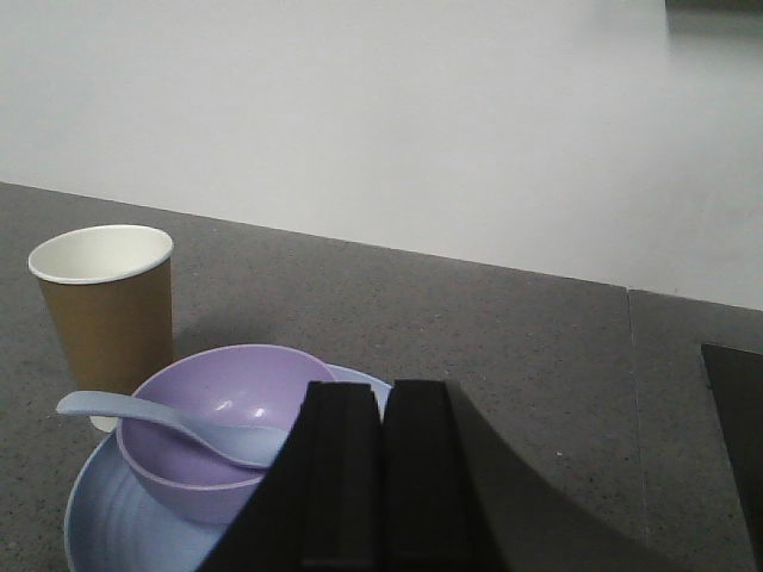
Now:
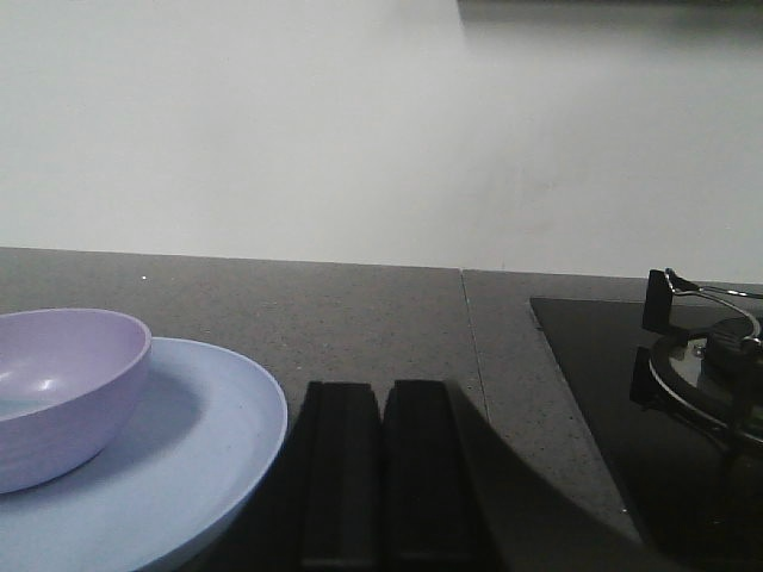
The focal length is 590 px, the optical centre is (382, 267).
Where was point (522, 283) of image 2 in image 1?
[695, 316]
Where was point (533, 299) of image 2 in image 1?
[705, 346]
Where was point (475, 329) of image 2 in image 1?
[637, 378]
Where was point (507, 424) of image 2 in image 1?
[662, 514]
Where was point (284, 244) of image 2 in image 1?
[447, 243]
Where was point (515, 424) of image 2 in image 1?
[671, 516]
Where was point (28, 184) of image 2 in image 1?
[226, 165]
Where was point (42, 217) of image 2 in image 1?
[236, 195]
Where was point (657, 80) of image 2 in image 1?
out of view
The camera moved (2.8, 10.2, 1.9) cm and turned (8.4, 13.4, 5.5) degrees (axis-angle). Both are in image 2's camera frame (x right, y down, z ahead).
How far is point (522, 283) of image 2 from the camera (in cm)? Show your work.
In image 1: (695, 316)
Lens distortion: small
With the camera's turn undone = (695, 316) rotated by (-8.4, -13.4, -5.5) degrees = (546, 375)
Disparity in y = 375 - 283 = 92 px
Pixels from centre = 375 - 267 = 108 px
Depth = (focal length · move down - pixels from centre · move ahead) / disparity = (590 · 10.2 - 108 · 1.9) / 92 = (6018 - 205.2) / 92 = 5812.8 / 92 = 63.2 cm
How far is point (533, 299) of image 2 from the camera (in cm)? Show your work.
In image 1: (705, 346)
Lens distortion: small
With the camera's turn undone = (705, 346) rotated by (-8.4, -13.4, -5.5) degrees = (559, 402)
Disparity in y = 402 - 299 = 103 px
Pixels from centre = 402 - 267 = 135 px
Depth = (focal length · move down - pixels from centre · move ahead) / disparity = (590 · 10.2 - 135 · 1.9) / 103 = (6018 - 256.5) / 103 = 5761.5 / 103 = 55.9 cm
